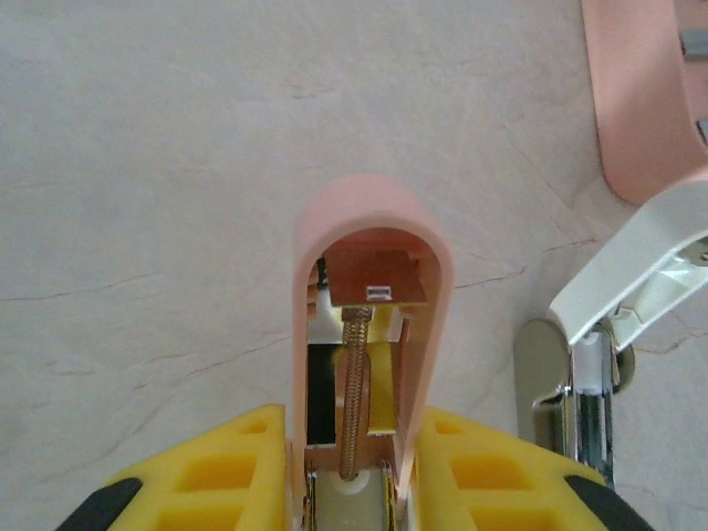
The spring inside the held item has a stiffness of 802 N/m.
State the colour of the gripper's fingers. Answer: yellow with black tips
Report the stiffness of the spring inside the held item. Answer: The spring's stiffness is 802 N/m.
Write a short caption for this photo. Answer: Staplers on a marbled surface
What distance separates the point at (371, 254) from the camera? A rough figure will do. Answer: 6 cm
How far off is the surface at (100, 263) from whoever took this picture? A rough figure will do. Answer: 13 cm
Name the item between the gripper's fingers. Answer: a pink stapler
